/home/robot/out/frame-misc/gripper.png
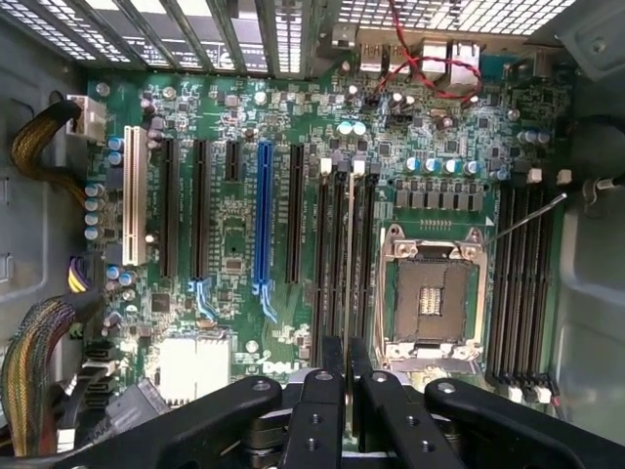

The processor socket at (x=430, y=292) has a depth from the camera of 26 cm.
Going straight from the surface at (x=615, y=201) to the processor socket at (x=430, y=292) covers 12 cm.
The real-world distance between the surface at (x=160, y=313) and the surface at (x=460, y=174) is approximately 22 cm.
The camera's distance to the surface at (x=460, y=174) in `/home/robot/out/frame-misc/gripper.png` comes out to 26 cm.
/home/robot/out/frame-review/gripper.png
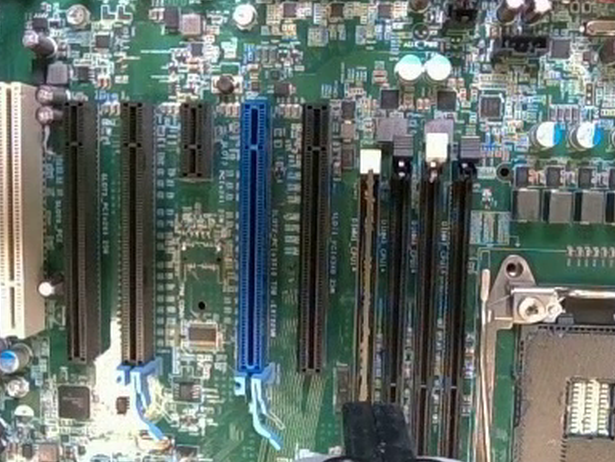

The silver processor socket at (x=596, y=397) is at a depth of 21 cm.
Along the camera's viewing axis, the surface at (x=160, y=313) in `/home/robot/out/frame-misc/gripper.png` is 26 cm out.
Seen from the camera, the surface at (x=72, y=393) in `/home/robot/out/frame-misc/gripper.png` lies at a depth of 23 cm.
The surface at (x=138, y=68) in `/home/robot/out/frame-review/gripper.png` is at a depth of 22 cm.
